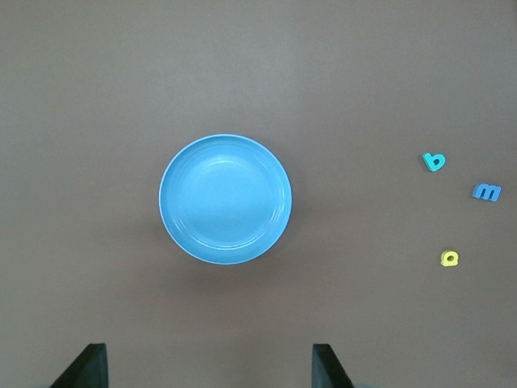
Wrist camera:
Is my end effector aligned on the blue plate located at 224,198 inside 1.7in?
no

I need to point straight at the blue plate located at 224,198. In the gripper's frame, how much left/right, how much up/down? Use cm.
0.2cm to the left, then 6.2cm up

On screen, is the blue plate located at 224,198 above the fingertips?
yes

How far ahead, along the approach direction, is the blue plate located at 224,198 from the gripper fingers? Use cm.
37.9cm

